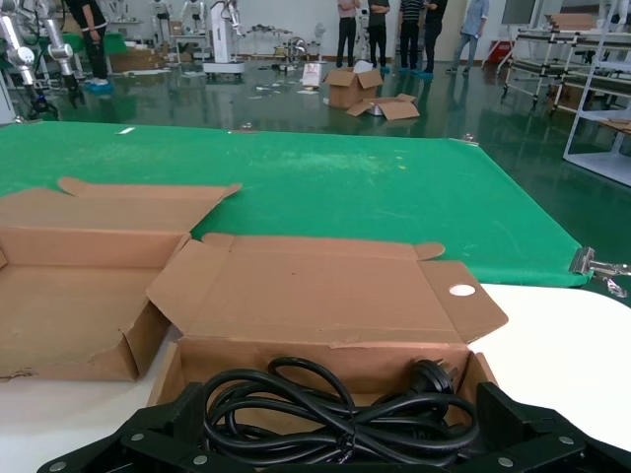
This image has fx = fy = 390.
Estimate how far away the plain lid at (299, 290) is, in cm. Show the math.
Real size ≈ 32.0 cm
Edge pixels: (152, 284), (491, 299)
Size in the image = √((491 - 152)² + (299 - 284)²) = 339 px
Depth = focal length · real size / size in the image = 390 · 32.0 / 339 = 36.8 cm
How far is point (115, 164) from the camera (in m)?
0.75
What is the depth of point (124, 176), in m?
0.69
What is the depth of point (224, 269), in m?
0.42
